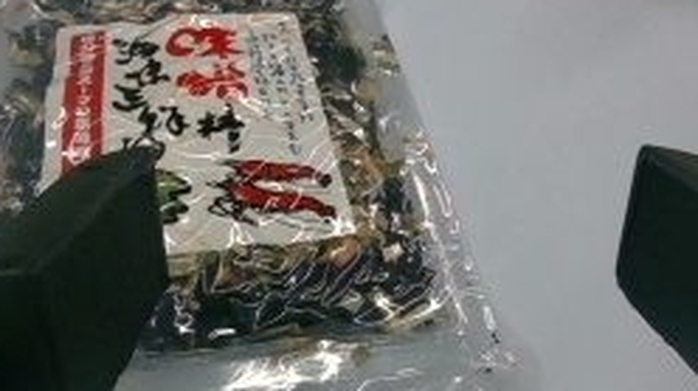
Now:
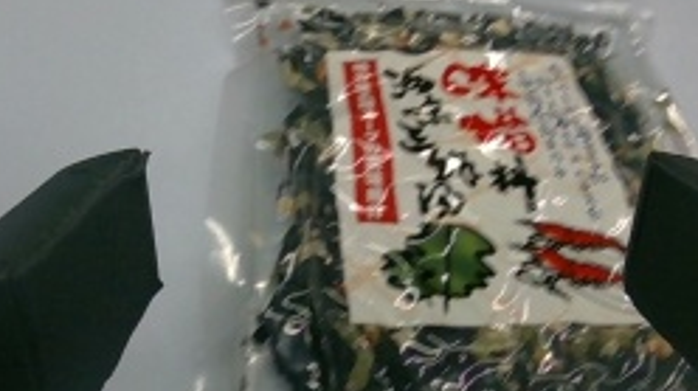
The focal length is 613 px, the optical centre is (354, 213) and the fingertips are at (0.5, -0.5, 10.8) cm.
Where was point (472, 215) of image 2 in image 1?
[173, 160]
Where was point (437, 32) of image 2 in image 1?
[172, 1]
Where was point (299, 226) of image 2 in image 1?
out of view
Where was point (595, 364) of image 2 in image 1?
[271, 278]
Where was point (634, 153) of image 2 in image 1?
[347, 93]
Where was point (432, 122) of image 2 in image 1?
[150, 82]
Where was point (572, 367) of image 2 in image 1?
[247, 281]
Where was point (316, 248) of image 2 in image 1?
[10, 204]
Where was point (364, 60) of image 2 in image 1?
[93, 32]
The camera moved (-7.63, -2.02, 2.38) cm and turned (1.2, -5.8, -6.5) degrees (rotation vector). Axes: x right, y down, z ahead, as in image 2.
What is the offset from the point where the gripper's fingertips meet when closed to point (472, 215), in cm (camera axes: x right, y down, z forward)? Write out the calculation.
Same point in image 1: (173, 160)
Lens distortion: small
Corrected for the turn = (173, 160) rotated by (-1.2, 5.8, 6.5) degrees = (245, 158)
Shift in x = 245 - 472 = -227 px
Pixels from centre = 245 - 354 = -109 px
Depth = (focal length · move right - pixels from centre · move ahead) / shift = (613 · (-7.63) - (-109) · 2.38) / (-227) = (-4677.19 - (-259.42)) / (-227) = -4417.77 / (-227) = 19.5 cm
Right of the camera = (x - centre x) · depth / focal length = (472 - 354) · 19.5 / 613 = 3.8 cm
Down from the camera = (y - centre y) · depth / focal length = (215 - 213) · 19.5 / 613 = 0.1 cm
From the fingertips = (right, down, depth) - fingertips = (3.8, 0.1, 19.5) - (0.5, -0.5, 10.8) = (3.3, 0.6, 8.7) cm
If I closed now, would that point be between the fingertips? no
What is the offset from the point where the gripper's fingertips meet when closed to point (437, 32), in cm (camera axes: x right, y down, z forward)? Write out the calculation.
Same point in image 1: (172, 1)
Lens distortion: small
Corrected for the turn = (172, 1) rotated by (-1.2, 5.8, 6.5) degrees = (262, 5)
Shift in x = 262 - 437 = -175 px
Pixels from centre = 262 - 354 = -92 px
Depth = (focal length · move right - pixels from centre · move ahead) / shift = (613 · (-7.63) - (-92) · 2.38) / (-175) = (-4677.19 - (-218.96)) / (-175) = -4458.23 / (-175) = 25.5 cm
Right of the camera = (x - centre x) · depth / focal length = (437 - 354) · 25.5 / 613 = 3.5 cm
Down from the camera = (y - centre y) · depth / focal length = (32 - 213) · 25.5 / 613 = -7.5 cm
From the fingertips = (right, down, depth) - fingertips = (3.5, -7.5, 25.5) - (0.5, -0.5, 10.8) = (3.0, -7.0, 14.7) cm
If I closed now, would that point be between the fingertips? no
